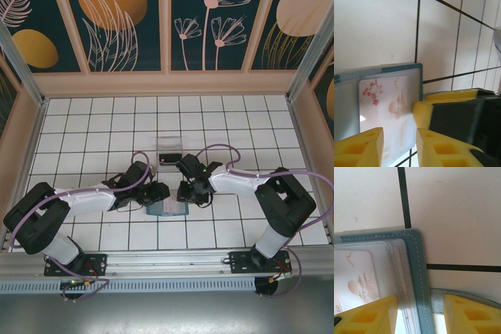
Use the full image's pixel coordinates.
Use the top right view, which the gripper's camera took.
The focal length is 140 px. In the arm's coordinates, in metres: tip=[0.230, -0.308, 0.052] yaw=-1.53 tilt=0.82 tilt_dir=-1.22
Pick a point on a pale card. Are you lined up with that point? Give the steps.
Pale card: at (386, 108)
Where the gripper would land if lowered straight down: (368, 116)
Gap right in the image ≈ 0.019 m
Gap up in the image ≈ 0.002 m
Image right, in the arm's axes = (cos(yaw), sin(yaw)) = (cos(-1.53), sin(-1.53)) = (0.041, -0.999)
Image up, in the arm's axes = (-sin(yaw), cos(yaw)) = (0.999, 0.041)
Move = gap right * image right + gap up * image up = 0.019 * (0.041, -0.999) + 0.002 * (0.999, 0.041) = (0.003, -0.019) m
Target = tip + move = (0.230, -0.308) + (0.003, -0.019) = (0.233, -0.327) m
Distance to move = sqrt(0.003^2 + (-0.019)^2) = 0.019 m
Lined up (within 0.02 m)? 0.019 < 0.02, so yes
